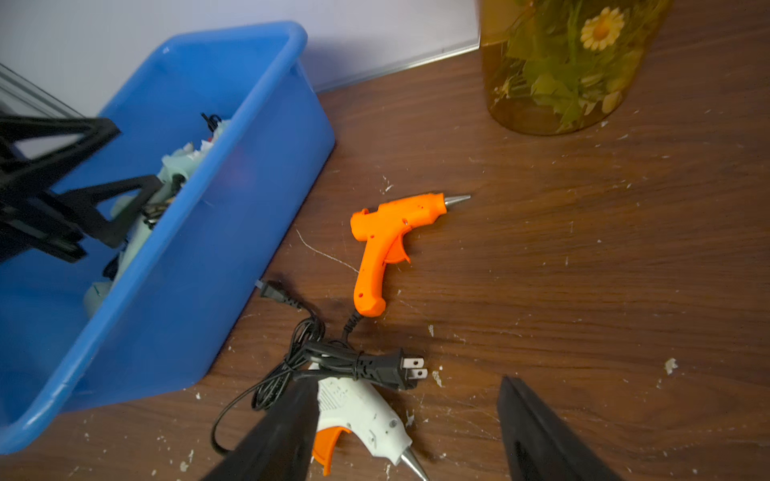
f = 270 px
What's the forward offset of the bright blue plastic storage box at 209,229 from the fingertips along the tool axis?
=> About 166 mm
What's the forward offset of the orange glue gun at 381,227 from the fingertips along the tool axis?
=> About 190 mm
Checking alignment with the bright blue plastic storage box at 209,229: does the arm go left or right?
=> Left
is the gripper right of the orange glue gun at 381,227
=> Yep
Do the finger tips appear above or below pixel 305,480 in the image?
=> Above
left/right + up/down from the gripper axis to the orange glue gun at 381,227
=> Left by 23 mm and down by 23 mm
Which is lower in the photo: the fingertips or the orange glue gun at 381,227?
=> The fingertips
